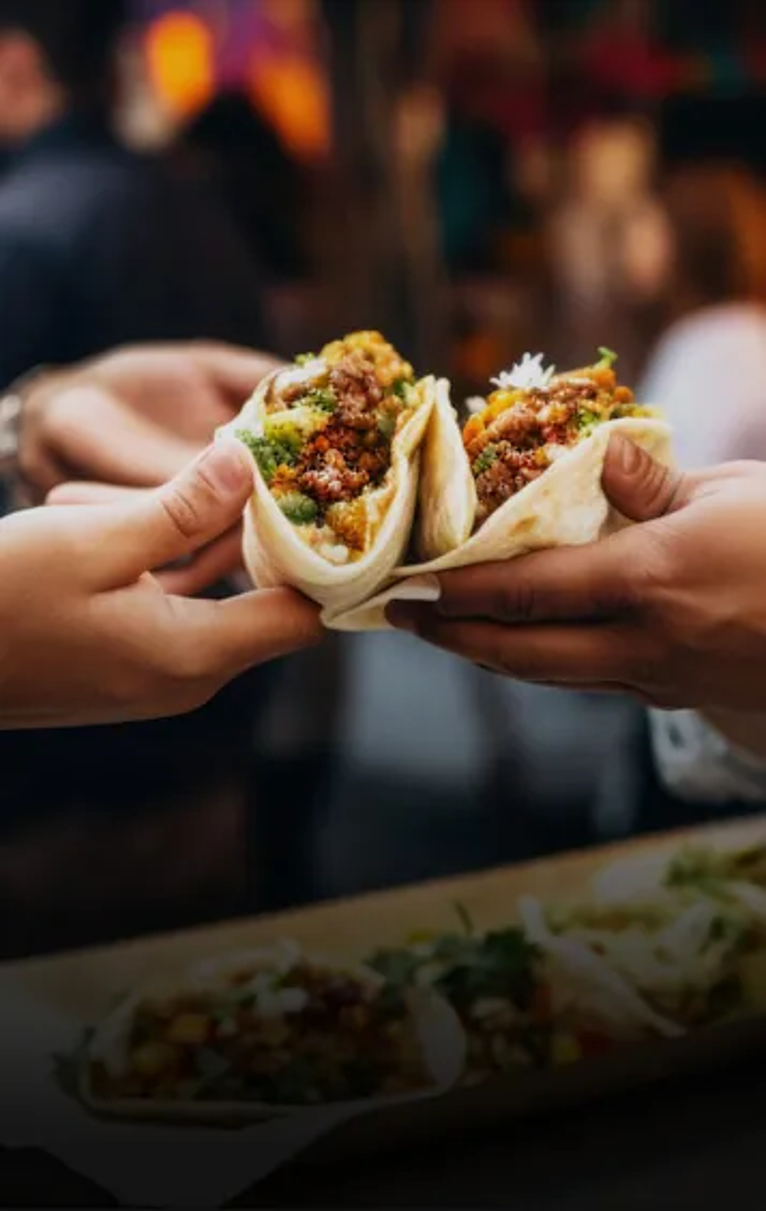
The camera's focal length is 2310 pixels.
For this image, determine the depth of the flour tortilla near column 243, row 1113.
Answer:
84.1 cm.
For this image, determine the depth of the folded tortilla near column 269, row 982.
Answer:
86.0 cm.
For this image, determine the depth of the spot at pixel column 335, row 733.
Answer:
98.9 cm.
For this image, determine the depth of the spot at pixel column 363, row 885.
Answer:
91.1 cm.
